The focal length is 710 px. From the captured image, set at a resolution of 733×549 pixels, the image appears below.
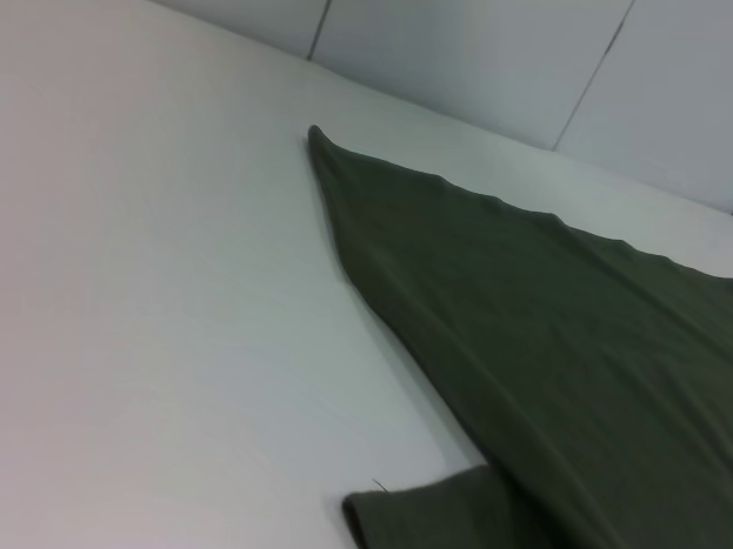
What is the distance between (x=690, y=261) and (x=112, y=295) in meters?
0.693

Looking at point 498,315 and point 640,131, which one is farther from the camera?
point 640,131

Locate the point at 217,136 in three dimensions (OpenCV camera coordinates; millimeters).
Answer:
(-119, -109, 570)

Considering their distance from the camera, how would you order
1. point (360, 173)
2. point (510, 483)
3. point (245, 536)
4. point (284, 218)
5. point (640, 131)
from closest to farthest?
1. point (245, 536)
2. point (510, 483)
3. point (284, 218)
4. point (360, 173)
5. point (640, 131)

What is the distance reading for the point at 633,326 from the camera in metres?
0.570

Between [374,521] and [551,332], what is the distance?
262 millimetres

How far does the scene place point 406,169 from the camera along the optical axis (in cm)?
68.3

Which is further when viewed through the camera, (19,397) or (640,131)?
(640,131)

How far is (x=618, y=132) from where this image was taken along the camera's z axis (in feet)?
3.572

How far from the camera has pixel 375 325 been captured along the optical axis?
1.335 ft

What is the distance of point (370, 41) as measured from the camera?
3.104 ft

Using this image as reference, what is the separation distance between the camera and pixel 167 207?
0.429 m

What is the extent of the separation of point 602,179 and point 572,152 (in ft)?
0.233

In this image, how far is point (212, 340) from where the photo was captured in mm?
331

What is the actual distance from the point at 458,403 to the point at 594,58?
79.9 cm

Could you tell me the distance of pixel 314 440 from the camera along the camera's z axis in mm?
300

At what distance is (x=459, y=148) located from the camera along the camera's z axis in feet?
2.832

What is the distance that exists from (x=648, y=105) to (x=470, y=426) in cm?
87.5

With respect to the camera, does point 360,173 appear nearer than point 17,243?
No

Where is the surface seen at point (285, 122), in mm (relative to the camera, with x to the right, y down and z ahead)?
(-77, -144, 678)

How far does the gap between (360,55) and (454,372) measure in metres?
0.660

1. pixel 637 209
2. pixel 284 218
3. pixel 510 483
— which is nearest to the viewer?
pixel 510 483

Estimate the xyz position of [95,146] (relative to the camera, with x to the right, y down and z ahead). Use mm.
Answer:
(-175, -83, 465)
